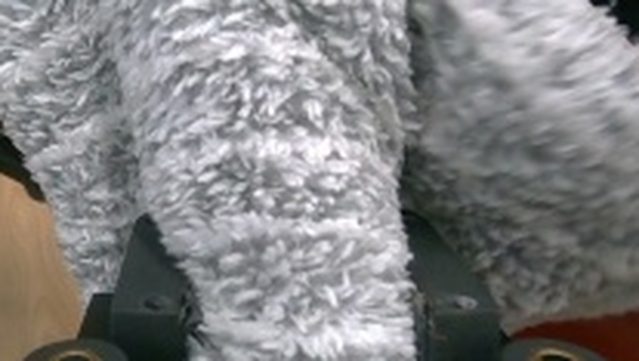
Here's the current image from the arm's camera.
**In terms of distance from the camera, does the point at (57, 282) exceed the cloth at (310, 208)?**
yes

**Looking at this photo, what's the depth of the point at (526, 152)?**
9.1 cm

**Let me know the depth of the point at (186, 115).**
8.3 cm

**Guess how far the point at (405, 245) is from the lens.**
8.8 cm

